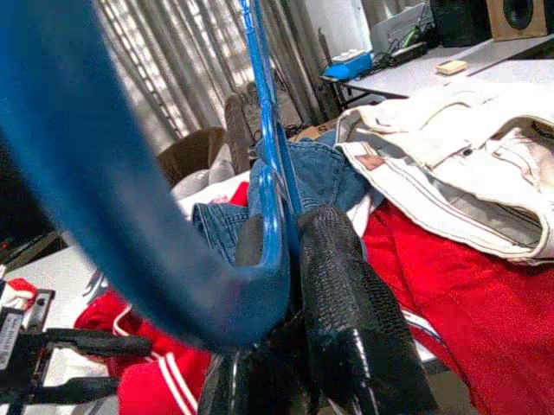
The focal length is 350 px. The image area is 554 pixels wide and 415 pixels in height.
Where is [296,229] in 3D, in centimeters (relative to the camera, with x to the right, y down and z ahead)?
(0.4, 0.6, 8.0)

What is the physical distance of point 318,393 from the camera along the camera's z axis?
0.199ft

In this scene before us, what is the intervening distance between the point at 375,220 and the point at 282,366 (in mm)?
350

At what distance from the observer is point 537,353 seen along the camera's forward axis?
212 mm

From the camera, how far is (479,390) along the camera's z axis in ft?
0.696

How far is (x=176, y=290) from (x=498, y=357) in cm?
24.4

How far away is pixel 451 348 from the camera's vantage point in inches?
9.18

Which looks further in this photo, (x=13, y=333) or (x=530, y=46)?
(x=530, y=46)

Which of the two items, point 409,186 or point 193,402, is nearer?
point 193,402

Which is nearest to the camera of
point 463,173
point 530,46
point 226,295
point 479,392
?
point 226,295

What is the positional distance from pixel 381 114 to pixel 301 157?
11.1 centimetres

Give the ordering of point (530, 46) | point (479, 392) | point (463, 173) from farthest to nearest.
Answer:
point (530, 46)
point (463, 173)
point (479, 392)

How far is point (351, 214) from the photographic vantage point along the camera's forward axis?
40.3cm

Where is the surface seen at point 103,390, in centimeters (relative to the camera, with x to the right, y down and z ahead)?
(-14.4, 15.5, 29.2)

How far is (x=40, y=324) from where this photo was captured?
292 mm

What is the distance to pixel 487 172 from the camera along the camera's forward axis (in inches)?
12.27

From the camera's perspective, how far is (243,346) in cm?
5.4

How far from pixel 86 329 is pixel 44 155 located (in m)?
0.338

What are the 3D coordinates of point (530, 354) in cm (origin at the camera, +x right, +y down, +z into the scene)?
(15.3, 9.1, 21.3)

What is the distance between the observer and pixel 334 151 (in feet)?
1.414

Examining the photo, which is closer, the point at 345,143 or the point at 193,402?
the point at 193,402

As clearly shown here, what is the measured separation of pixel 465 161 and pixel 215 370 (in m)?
0.337

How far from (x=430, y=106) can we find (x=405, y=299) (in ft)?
0.821
